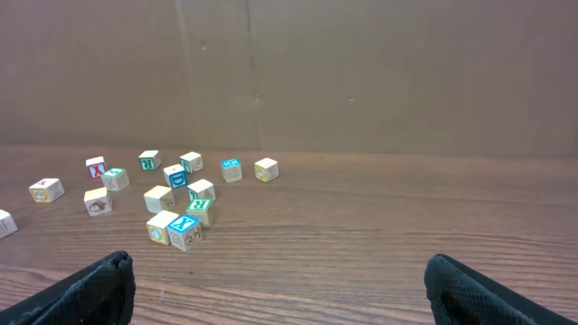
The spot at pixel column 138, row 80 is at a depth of 63.8 cm.
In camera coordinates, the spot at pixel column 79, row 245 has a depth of 39.0 cm.
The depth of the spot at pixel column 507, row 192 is 46.4 cm.
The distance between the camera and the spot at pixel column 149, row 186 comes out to 52.5 cm.
